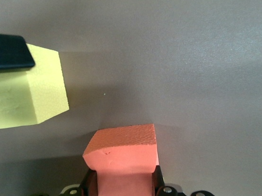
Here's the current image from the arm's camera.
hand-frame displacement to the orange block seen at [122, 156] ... left: 0 cm, up: 3 cm, back: 3 cm
